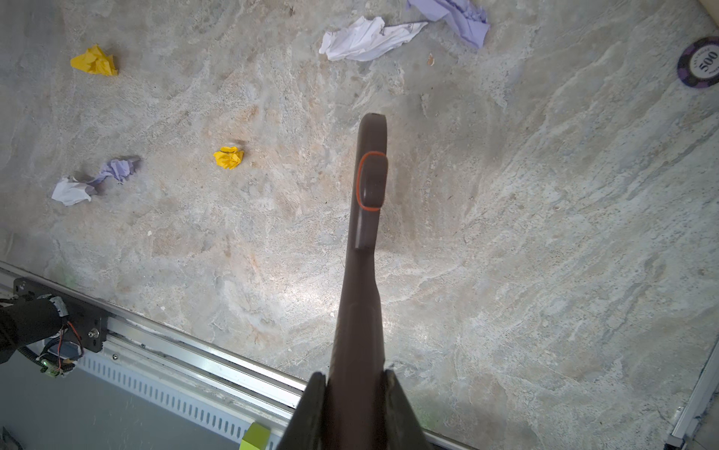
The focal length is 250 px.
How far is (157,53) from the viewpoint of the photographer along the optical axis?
34.7 centimetres

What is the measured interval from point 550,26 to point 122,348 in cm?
70.0

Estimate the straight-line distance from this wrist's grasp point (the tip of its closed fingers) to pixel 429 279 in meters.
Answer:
0.231

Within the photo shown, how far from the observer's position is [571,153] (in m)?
0.258

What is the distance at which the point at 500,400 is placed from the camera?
300 millimetres

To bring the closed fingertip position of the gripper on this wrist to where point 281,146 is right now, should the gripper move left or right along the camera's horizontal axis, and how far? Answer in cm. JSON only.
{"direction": "left", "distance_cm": 8.3}

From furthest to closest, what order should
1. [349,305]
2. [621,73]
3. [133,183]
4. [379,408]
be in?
[133,183], [621,73], [349,305], [379,408]

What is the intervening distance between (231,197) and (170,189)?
0.100 metres

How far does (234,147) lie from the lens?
32.1 centimetres

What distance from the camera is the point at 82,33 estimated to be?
0.369 m

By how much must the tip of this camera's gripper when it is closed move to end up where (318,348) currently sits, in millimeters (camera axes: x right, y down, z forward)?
(-38, 84, 251)

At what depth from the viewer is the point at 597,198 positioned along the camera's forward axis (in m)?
0.257

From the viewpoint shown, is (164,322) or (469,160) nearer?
(469,160)

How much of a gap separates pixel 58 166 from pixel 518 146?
2.180 feet

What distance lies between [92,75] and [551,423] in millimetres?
752

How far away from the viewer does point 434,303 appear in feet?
0.999

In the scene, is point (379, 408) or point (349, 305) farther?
point (349, 305)

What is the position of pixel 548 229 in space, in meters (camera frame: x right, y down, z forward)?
(0.217, -0.014, 0.270)

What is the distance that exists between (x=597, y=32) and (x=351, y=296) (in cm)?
34.5

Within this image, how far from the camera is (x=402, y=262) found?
0.307 metres

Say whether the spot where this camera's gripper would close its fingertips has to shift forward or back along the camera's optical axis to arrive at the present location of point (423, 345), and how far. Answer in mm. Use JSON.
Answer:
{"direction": "forward", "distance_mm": 219}

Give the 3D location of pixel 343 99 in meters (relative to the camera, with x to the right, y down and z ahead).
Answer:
(-0.003, -0.160, 0.301)

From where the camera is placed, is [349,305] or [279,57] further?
[279,57]

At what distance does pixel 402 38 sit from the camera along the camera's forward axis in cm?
26.9

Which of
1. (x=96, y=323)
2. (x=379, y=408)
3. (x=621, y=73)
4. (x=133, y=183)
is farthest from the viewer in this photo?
(x=96, y=323)

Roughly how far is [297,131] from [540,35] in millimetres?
272

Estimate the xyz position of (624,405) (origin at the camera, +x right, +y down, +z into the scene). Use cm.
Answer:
(30.1, 16.2, 27.2)
